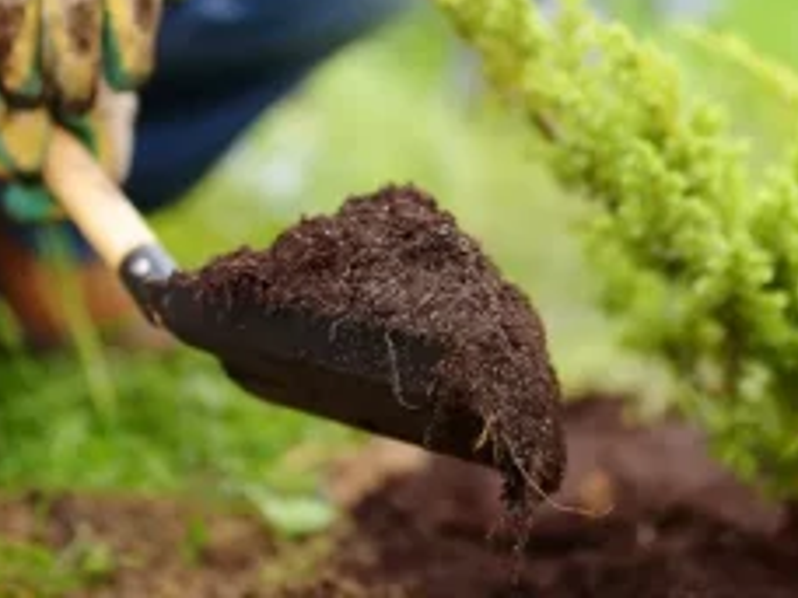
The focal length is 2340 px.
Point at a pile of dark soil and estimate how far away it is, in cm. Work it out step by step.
Pixel: (428, 305)
Edge pixels: (299, 222), (565, 449)
Span in pixels = √((565 - 299)² + (449 - 222)²) = 350 px
Actual span ≈ 11.7 cm
Depth = focal length · actual span / span in pixels = 2340 · 11.7 / 350 = 78.2 cm
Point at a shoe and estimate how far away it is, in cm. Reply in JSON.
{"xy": [1, 264], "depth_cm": 127.2}
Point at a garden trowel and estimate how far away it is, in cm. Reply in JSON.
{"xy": [243, 330], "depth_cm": 81.8}
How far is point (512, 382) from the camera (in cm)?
75.7
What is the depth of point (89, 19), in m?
0.88
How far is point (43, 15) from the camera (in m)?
0.87
